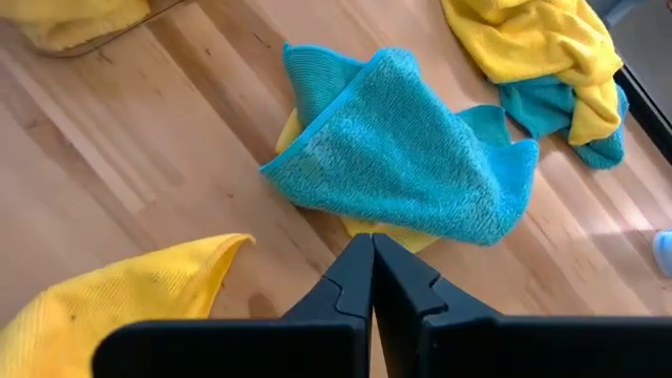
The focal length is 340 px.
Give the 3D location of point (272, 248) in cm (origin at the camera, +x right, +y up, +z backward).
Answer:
(-5.1, -4.3, -24.8)

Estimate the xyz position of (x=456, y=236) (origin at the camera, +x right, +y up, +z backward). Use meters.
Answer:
(0.084, -0.035, -0.251)

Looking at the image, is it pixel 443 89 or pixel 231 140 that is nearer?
pixel 231 140

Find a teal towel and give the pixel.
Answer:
(399, 148)

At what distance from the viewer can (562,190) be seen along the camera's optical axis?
35.7 centimetres

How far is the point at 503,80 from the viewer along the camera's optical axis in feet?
1.10

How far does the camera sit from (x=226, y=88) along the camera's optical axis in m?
0.26

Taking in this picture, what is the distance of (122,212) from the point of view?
0.22 meters

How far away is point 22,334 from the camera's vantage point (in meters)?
0.17

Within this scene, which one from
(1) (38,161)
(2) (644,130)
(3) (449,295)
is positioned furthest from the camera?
(2) (644,130)

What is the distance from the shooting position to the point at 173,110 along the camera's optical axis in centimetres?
24.6

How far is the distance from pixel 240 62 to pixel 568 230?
13.94 inches

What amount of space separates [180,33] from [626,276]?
49.1 cm

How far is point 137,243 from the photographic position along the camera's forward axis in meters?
0.22

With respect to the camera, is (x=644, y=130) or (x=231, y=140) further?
(x=644, y=130)

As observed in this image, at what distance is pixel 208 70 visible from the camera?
0.26 meters

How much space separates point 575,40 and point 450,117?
19.2 centimetres

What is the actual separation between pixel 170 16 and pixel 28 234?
0.591 ft
